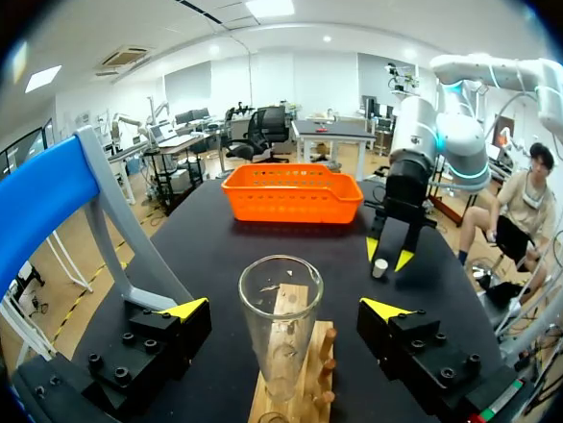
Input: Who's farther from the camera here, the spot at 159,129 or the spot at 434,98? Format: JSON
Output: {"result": "spot at 434,98"}
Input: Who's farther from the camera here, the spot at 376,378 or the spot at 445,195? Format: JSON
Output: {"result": "spot at 445,195"}
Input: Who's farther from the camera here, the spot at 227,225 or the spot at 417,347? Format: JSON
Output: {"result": "spot at 227,225"}
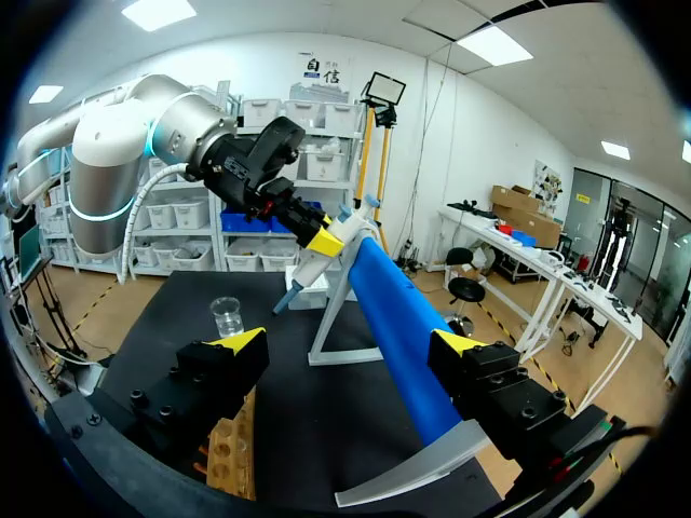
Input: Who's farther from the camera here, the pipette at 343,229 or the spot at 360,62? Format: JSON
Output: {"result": "spot at 360,62"}
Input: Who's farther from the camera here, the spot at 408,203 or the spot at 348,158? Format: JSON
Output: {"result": "spot at 408,203"}
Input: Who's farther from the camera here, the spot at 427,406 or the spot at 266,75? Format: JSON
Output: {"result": "spot at 266,75"}
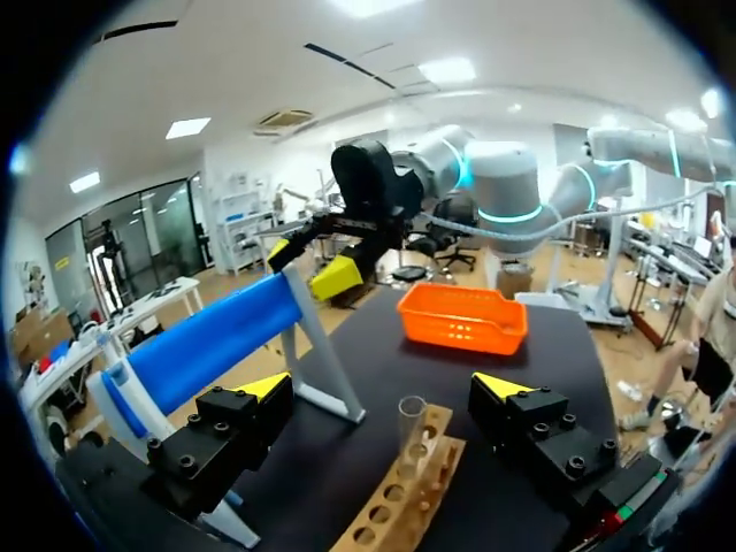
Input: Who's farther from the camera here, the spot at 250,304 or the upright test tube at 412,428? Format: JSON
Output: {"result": "spot at 250,304"}
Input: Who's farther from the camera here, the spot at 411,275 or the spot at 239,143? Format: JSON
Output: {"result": "spot at 239,143"}
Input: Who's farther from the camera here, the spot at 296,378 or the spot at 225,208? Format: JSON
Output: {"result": "spot at 225,208"}
